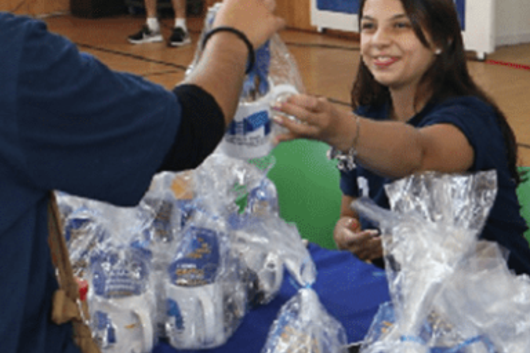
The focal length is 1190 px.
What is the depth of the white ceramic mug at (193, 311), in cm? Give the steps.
Edge pixels: (198, 285), (198, 350)
Physical size ≈ 10.8 cm
Size in pixels = 350 - 285 = 65 px
Depth = focal length · physical size / size in pixels = 1190 · 10.8 / 65 = 197.7 cm
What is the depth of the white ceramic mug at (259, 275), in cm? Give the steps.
Edge pixels: (249, 245), (264, 305)
Physical size ≈ 11.3 cm
Size in pixels = √((264 - 249)² + (305 - 245)²) = 62 px
Depth = focal length · physical size / size in pixels = 1190 · 11.3 / 62 = 216.9 cm
